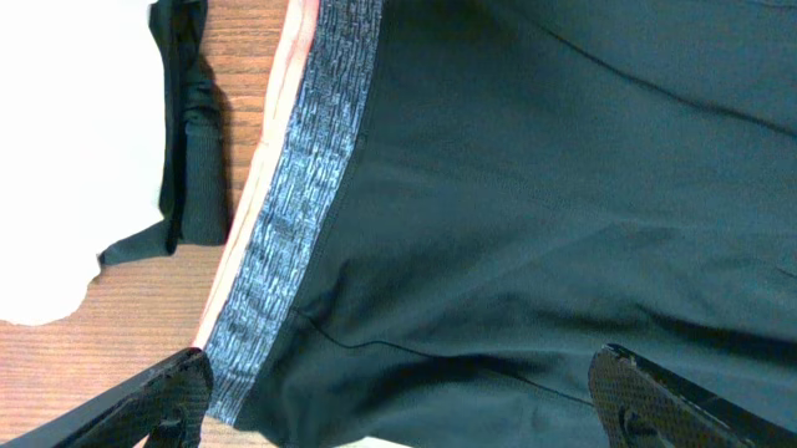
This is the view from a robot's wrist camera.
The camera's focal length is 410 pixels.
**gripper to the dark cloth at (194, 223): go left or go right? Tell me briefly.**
The dark cloth at (194, 223)? left.

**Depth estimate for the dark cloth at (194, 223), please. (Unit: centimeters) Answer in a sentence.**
That's 22.2 centimeters.

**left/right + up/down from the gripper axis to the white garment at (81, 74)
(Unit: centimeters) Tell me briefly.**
About 13.6 centimeters to the left and 5.5 centimeters up.

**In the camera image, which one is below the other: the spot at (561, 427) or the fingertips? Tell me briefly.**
The spot at (561, 427) appears below the fingertips in the camera image.

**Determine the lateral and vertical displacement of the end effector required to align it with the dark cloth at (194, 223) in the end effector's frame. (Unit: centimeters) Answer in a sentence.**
The sideways and vertical offset from the gripper's axis to the dark cloth at (194, 223) is 11.4 centimeters to the left and 2.5 centimeters down.

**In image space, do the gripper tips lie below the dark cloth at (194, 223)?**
Yes.

